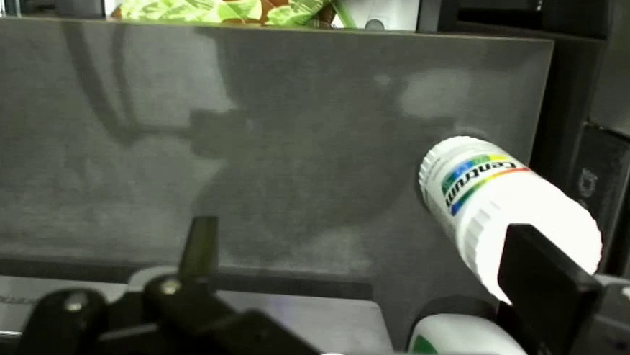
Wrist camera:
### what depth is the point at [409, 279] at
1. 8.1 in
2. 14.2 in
2

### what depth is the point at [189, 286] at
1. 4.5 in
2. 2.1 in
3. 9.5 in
1

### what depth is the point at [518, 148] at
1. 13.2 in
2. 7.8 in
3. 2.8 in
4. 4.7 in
1

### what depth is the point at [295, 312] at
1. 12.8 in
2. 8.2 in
1

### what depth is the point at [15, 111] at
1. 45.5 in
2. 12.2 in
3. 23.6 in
2

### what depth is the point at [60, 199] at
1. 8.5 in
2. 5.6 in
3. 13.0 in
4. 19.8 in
3

